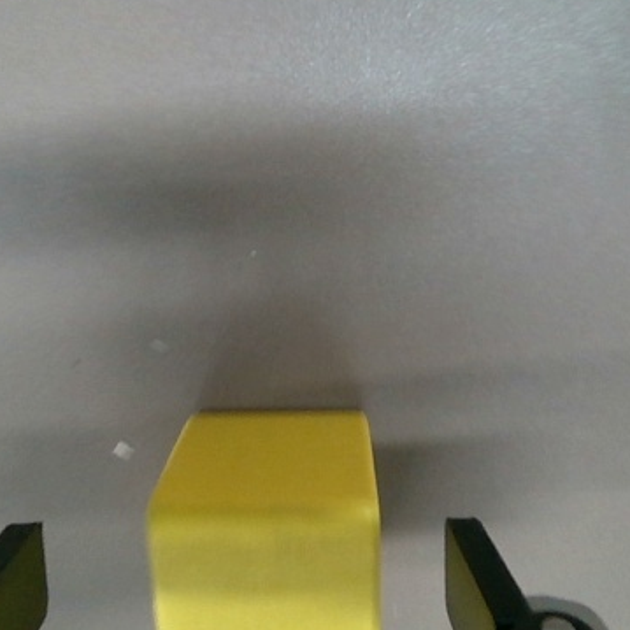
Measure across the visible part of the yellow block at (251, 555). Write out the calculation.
Actual size: about 4.9 cm
Edges: (152, 557), (378, 554)
Size in pixels = sqrt((378 - 152)^2 + (557 - 554)^2) = 226 px
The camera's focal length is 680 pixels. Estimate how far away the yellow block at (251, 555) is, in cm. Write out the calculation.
Distance from the camera = focal length * actual size / size in pixels = 680 * 4.9 / 226 = 14.7 cm
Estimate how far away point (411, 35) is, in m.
0.166
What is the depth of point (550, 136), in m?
0.169
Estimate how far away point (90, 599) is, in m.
0.210
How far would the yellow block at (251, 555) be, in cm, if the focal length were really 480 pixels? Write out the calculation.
Distance from the camera = focal length * actual size / size in pixels = 480 * 4.9 / 226 = 10.4 cm
